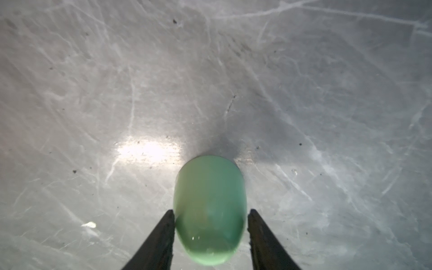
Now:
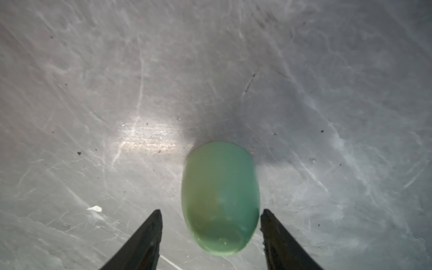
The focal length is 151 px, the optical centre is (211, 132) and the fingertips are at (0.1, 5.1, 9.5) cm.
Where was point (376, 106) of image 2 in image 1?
[346, 120]
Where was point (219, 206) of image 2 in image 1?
[208, 218]
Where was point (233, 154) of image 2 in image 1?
[219, 168]
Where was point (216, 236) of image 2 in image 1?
[204, 246]
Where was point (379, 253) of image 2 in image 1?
[367, 259]
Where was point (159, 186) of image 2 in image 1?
[151, 200]
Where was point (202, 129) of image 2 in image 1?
[190, 146]
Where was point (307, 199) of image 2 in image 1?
[293, 209]
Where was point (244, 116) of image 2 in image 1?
[228, 133]
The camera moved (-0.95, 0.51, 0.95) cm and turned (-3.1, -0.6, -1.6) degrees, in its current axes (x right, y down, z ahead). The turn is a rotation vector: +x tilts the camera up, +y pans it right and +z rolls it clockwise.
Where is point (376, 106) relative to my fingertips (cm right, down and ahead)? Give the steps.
In image 1: (346, 120)
Lens distortion: small
Without the rotation = (346, 120) rotated by (3.1, 0.6, 1.6) degrees = (350, 115)
Parallax in x = 350 - 376 = -26 px
Pixels from centre = 350 - 211 = 139 px
Depth = (focal length × move right - pixels from centre × move ahead) / parallax = (151 × (-0.95) - 139 × 0.95) / (-26) = (-143.45 - 132.05) / (-26) = -275.5 / (-26) = 10.6 cm
Right of the camera = (x - centre x) × depth / focal length = (376 - 211) × 10.6 / 151 = 11.6 cm
Down from the camera = (y - centre y) × depth / focal length = (106 - 132) × 10.6 / 151 = -1.8 cm
Offset = (right, down, depth) - fingertips = (11.6, -1.8, 10.6) - (0.1, 5.1, 9.5) = (11.5, -6.9, 1.1) cm
Between the fingers? no
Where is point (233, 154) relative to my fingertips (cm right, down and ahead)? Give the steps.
In image 1: (219, 168)
Lens distortion: small, but non-square pixels can throw off triangulation
Estimated depth ≈ 10.8 cm
Right of the camera = (x - centre x) × depth / focal length = (233 - 211) × 10.8 / 151 = 1.6 cm
Down from the camera = (y - centre y) × depth / focal length = (154 - 132) × 10.8 / 151 = 1.6 cm
Offset = (right, down, depth) - fingertips = (1.6, 1.6, 10.8) - (0.1, 5.1, 9.5) = (1.5, -3.5, 1.3) cm
Between the fingers? no
